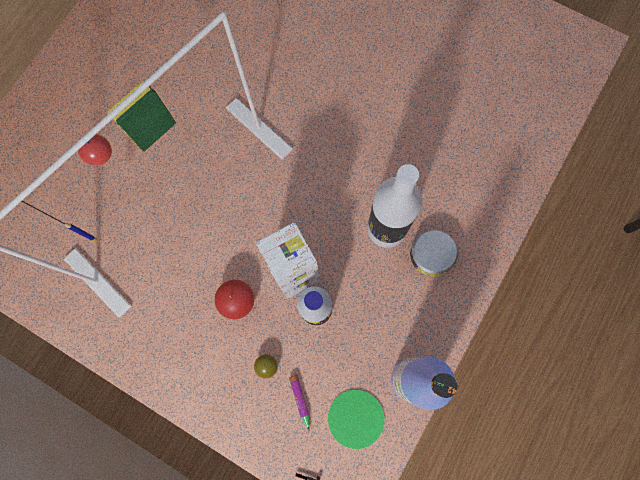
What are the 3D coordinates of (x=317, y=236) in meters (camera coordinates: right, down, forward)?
(-0.005, -0.007, 1.046)

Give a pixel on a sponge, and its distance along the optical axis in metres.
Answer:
(144,118), 0.770 metres

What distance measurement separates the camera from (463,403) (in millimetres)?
1586

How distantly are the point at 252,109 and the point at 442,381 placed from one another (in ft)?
1.95

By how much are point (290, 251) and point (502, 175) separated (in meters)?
0.49

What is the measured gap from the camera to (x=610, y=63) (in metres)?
1.11

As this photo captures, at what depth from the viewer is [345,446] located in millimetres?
955

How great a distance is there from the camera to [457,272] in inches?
40.33

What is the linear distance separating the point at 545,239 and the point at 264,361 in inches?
43.47

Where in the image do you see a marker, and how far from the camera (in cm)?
(300, 400), 96.3 cm

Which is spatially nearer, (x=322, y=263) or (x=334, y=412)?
(x=334, y=412)

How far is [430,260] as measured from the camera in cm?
99.5

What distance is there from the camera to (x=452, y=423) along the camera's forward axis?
1.57 meters

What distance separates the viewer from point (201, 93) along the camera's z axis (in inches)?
44.11

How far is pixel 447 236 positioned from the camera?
1.00 metres

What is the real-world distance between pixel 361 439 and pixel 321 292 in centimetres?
28.1

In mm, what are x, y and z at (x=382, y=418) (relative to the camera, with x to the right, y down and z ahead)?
(111, 316, 965)

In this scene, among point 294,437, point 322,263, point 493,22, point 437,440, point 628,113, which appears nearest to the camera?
point 294,437

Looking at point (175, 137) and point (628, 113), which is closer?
point (175, 137)
